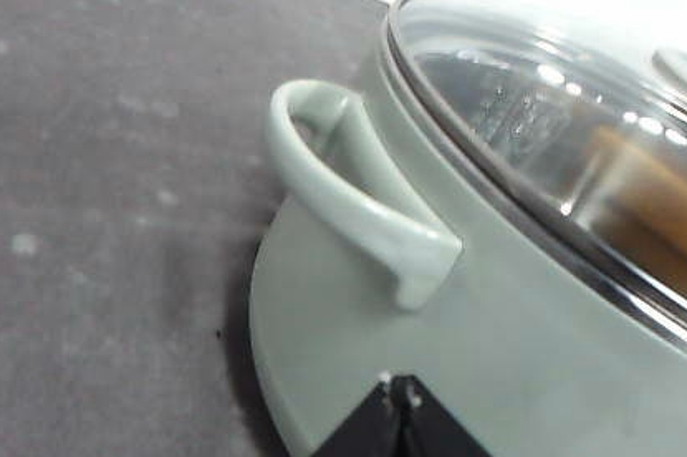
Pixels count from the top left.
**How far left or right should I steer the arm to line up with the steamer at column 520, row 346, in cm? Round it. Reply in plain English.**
It's 3 cm right.

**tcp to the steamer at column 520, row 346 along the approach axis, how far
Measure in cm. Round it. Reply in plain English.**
5 cm or so.

